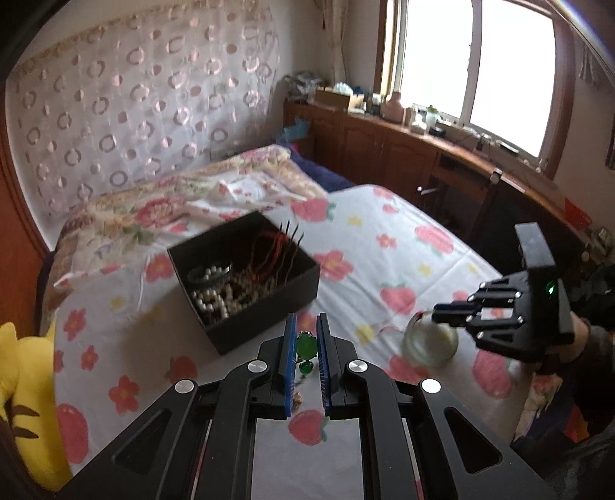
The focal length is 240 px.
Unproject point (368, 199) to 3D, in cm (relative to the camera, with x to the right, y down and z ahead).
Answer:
(12.3, -12.5, 45.1)

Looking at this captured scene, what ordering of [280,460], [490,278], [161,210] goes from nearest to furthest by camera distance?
[280,460] < [490,278] < [161,210]

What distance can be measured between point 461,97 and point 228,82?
179.0 centimetres

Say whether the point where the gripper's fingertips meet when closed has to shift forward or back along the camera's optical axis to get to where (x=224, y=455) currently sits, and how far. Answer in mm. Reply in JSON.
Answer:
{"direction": "back", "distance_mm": 90}

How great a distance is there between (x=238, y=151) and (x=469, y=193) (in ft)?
6.03

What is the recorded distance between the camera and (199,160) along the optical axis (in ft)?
5.73

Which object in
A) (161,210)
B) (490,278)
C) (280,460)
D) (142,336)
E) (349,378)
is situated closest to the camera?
(349,378)

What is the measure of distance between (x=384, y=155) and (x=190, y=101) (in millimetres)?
1521

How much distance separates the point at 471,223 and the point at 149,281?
1.76 meters

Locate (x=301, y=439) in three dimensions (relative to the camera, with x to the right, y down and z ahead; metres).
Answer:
(-0.005, 0.153, 0.162)

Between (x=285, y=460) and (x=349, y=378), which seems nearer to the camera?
(x=349, y=378)

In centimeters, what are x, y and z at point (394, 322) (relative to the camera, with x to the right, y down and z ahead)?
(10.0, 7.0, 25.4)

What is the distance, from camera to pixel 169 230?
0.77 metres

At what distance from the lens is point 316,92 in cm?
153.5

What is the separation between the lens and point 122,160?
50.65 inches

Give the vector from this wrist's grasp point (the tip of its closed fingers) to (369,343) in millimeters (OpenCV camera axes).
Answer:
(66, 52, 104)

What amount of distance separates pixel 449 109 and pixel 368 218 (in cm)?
164.9

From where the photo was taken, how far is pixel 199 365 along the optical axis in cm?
20.3

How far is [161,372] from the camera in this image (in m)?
0.19

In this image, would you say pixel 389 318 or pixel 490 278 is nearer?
pixel 389 318

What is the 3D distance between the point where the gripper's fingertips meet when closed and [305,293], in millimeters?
115

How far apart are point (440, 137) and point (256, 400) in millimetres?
1730

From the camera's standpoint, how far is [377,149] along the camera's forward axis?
1384 mm

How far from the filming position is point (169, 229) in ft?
2.52

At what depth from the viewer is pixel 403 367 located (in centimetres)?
21.4

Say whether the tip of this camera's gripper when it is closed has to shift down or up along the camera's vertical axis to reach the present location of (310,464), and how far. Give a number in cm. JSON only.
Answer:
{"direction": "down", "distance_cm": 13.6}

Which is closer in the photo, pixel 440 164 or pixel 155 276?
pixel 155 276
